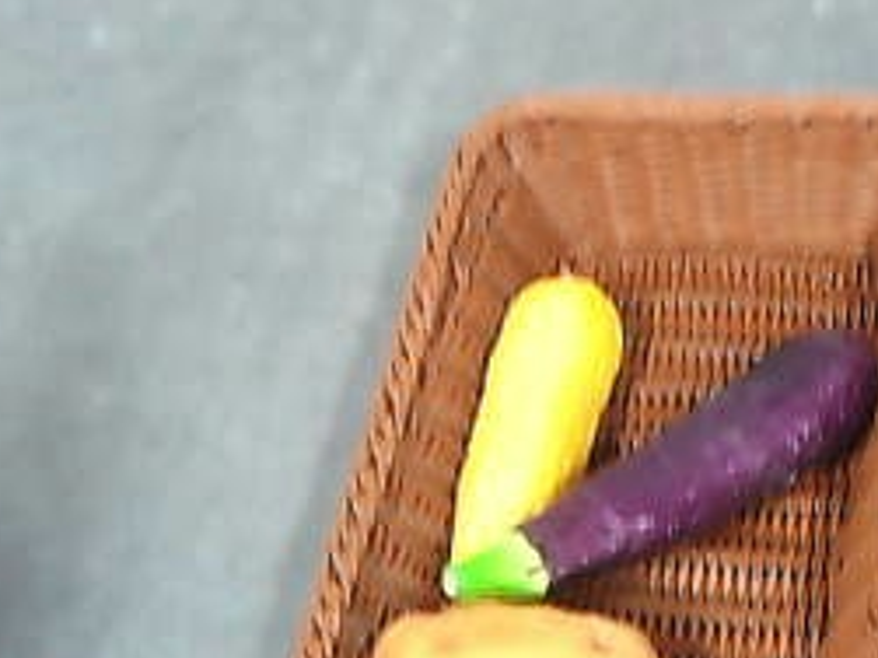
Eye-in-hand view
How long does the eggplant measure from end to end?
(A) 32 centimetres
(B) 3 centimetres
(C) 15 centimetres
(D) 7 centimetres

C

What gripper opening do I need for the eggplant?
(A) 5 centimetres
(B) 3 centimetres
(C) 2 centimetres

B

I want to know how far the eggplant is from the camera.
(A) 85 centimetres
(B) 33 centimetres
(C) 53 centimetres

C

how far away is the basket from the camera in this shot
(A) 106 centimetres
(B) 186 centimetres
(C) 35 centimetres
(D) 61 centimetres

D

